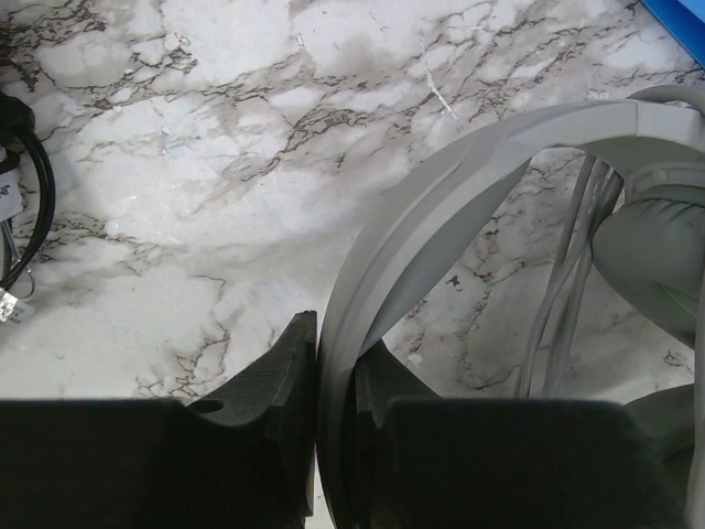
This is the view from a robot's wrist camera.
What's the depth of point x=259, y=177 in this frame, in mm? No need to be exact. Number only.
209
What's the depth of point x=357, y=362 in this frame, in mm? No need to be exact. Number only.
99
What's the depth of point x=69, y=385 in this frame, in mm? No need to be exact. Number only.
223
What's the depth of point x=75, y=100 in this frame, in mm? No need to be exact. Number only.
197
